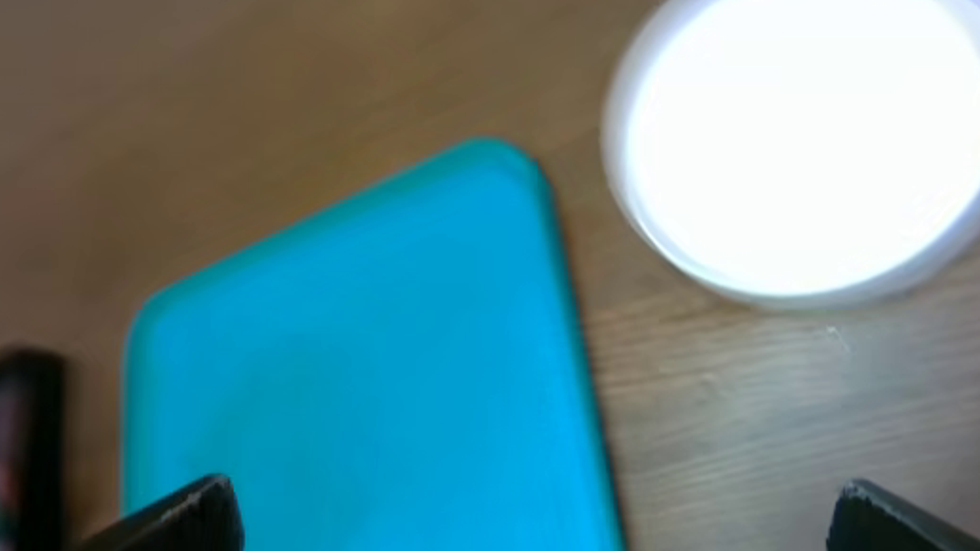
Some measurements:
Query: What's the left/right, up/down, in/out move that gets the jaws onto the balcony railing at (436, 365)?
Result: I don't see the balcony railing anywhere in the frame.
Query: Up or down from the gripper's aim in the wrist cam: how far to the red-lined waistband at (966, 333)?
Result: No red-lined waistband in view, so I can't say.
